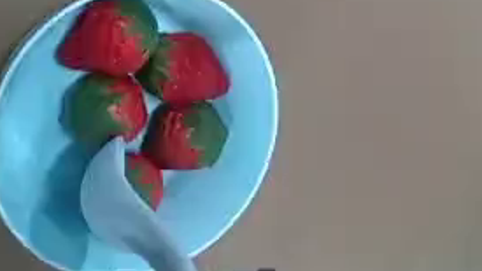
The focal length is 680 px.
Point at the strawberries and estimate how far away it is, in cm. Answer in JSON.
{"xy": [149, 86], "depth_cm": 27.6}
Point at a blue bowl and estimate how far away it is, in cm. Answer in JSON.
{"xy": [32, 173], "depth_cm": 27.1}
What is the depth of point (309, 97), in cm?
35.6
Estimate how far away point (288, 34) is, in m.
0.34
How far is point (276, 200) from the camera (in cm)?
36.1
